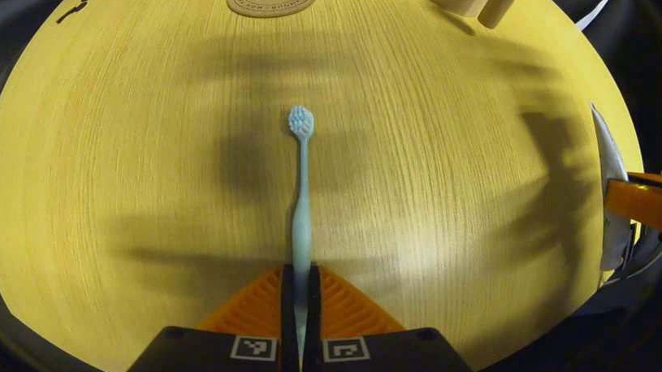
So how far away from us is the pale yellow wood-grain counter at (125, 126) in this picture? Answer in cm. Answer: 14.8 cm
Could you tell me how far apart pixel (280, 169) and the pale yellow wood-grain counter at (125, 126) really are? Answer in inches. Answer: 5.1 in
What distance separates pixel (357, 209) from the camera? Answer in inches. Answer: 6.2 in
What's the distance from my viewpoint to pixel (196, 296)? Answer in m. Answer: 0.137 m
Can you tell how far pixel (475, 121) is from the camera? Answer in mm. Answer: 176 mm
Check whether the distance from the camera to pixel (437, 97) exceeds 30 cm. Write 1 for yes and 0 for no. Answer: 0
